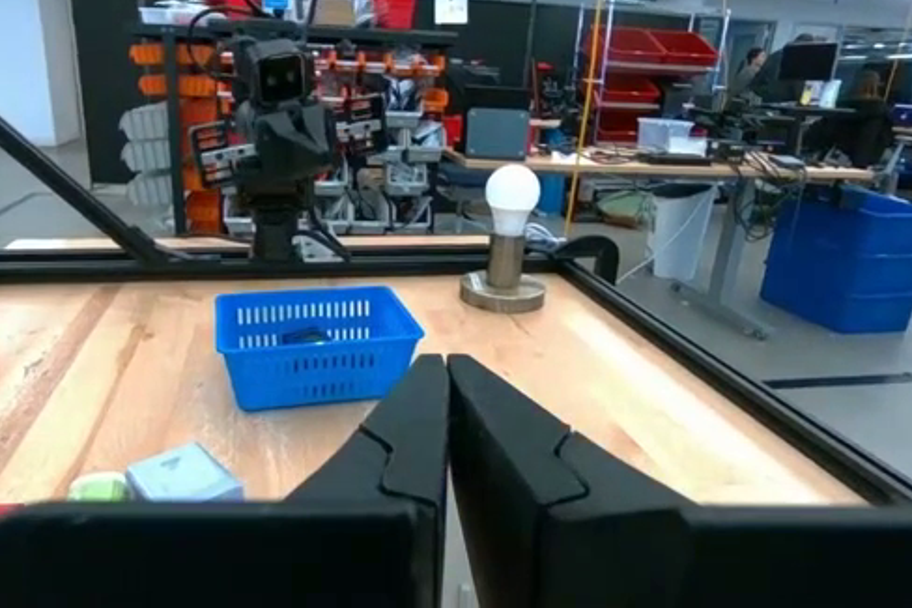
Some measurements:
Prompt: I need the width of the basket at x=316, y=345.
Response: 5.6 in

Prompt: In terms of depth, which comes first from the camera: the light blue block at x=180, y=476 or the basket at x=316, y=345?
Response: The light blue block

